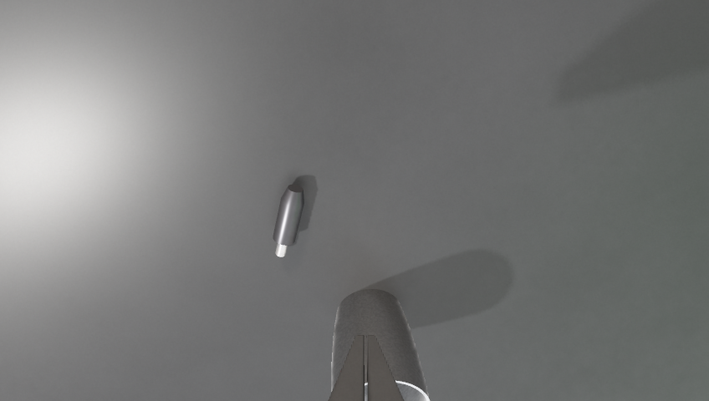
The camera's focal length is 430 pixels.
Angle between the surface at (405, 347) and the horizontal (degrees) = 88 deg
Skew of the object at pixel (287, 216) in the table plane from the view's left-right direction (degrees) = 75 deg
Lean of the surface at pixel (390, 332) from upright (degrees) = 3 deg
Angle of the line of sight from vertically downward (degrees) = 31 deg
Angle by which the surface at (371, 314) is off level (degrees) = 85 deg
